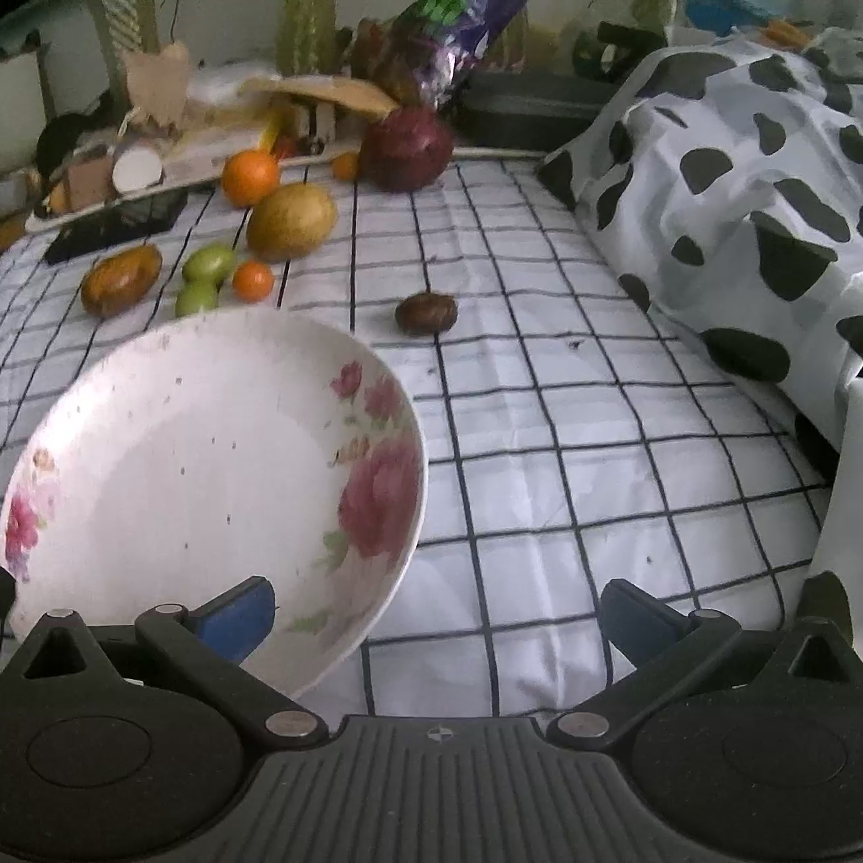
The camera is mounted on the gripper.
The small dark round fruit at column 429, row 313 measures 3.4cm across.
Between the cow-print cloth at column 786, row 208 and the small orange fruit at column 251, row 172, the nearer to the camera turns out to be the cow-print cloth.
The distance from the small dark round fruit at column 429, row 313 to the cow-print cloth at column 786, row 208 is 26.6cm.
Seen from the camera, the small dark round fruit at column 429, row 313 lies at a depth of 25.9cm.
